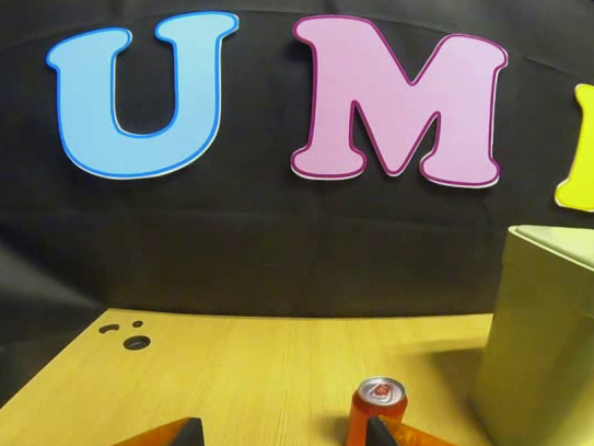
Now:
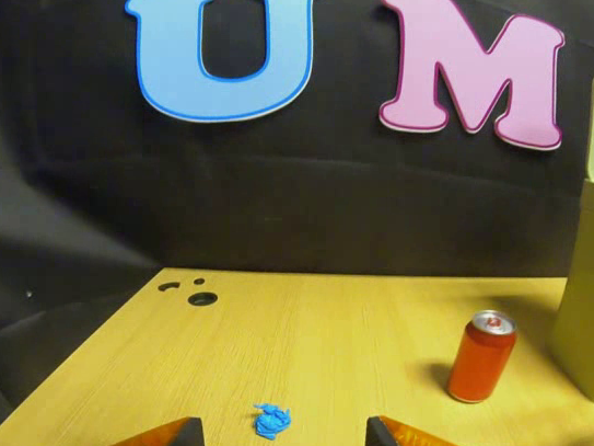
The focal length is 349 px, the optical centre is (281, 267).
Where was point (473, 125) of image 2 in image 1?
[394, 168]
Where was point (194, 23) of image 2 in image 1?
[107, 75]
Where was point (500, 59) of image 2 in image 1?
[427, 90]
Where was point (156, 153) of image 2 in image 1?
[85, 206]
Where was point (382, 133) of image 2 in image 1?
[295, 182]
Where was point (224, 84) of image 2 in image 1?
[137, 140]
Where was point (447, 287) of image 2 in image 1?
[376, 332]
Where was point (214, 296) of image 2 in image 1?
[148, 340]
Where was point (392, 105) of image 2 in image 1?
[303, 153]
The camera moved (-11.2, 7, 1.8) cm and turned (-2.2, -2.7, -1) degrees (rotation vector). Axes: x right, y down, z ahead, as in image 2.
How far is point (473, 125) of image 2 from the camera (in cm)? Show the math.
Same point in image 1: (394, 168)
Lens distortion: too large to triangulate
Estimated depth ≈ 47.7 cm
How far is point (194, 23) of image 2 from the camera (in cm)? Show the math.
Same point in image 1: (107, 75)
Lens distortion: too large to triangulate
Estimated depth ≈ 41.8 cm
